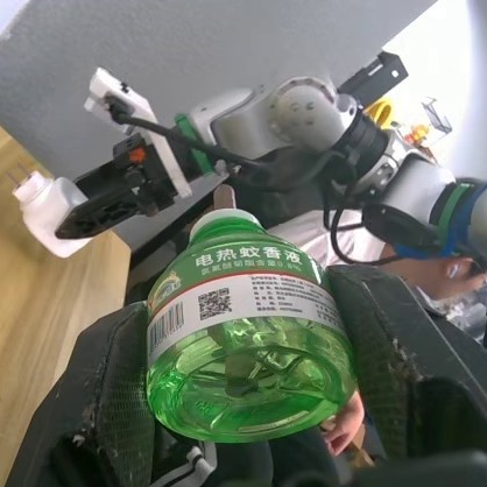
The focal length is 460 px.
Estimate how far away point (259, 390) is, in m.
0.094
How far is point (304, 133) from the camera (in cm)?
32.5
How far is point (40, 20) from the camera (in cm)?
55.3
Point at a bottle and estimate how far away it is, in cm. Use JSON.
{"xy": [254, 367], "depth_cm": 8.7}
